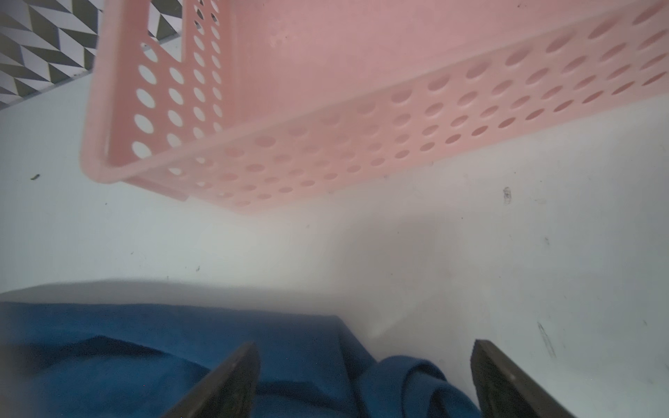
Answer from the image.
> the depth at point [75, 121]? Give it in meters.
Point [75, 121] has a depth from the camera of 0.241 meters.
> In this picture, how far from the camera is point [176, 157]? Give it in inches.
From where the picture was taken, point [176, 157] is about 3.7 inches away.
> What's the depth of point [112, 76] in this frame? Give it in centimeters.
Point [112, 76] lies at roughly 10.3 centimeters from the camera.
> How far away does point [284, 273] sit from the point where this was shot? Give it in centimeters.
Point [284, 273] sits 15.8 centimeters from the camera.
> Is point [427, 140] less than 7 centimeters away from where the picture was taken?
No
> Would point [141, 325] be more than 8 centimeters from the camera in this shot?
Yes
